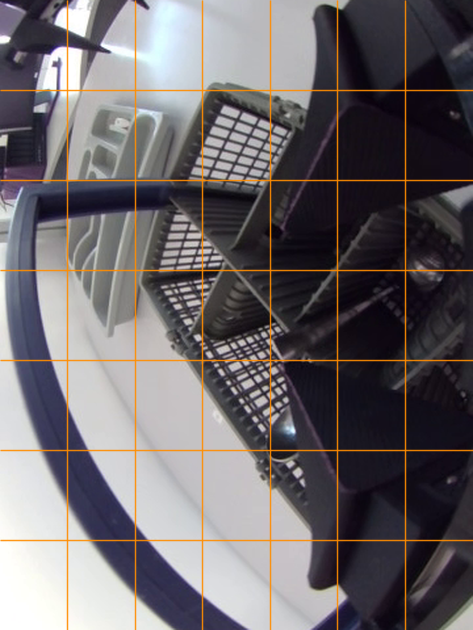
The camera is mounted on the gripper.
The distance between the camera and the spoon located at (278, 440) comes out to 14.9 cm.
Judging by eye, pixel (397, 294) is 18.4 cm from the camera.
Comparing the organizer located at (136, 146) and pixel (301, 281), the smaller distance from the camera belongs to pixel (301, 281).
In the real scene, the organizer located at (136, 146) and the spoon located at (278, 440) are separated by 41.4 cm, point to point.
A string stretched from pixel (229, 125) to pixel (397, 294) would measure 23.2 cm.
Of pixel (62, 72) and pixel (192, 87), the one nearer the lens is pixel (192, 87).
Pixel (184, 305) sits 20.8 cm from the camera.
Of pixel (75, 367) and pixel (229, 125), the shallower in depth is pixel (229, 125).
